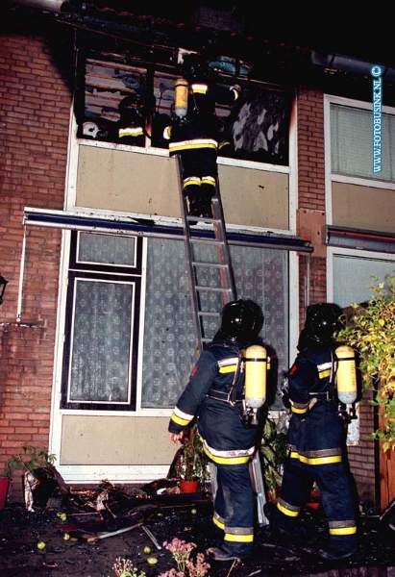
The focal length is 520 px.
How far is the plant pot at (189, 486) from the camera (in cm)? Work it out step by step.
Endpoints: (179, 486), (198, 486)
Actual size ≈ 20.8 cm
Size in the image = 198 - 179 = 19 px
Depth = focal length · actual size / size in the image = 520 · 20.8 / 19 = 569.3 cm
